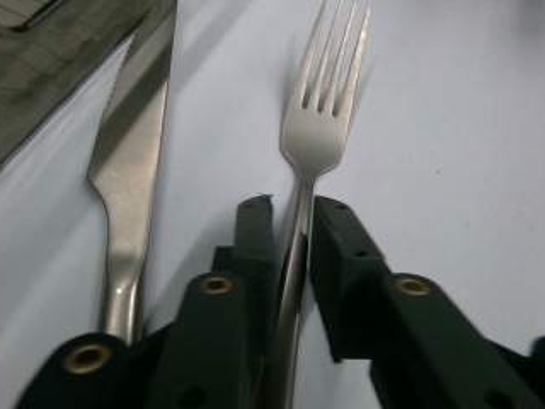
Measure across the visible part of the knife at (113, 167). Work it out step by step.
Real span ≈ 2.0 cm
Opposite edges: (89, 165), (155, 172)
Span in pixels = √((155 - 89)² + (172 - 165)²) = 66 px
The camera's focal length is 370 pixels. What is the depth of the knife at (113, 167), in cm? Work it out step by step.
Distance from the camera = focal length · real span / span in pixels = 370 · 2.0 / 66 = 11.2 cm
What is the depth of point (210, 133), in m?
0.132
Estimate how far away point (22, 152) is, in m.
0.118
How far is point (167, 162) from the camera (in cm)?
12.4
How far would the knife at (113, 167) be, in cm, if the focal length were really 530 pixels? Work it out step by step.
Distance from the camera = focal length · real span / span in pixels = 530 · 2.0 / 66 = 16.1 cm
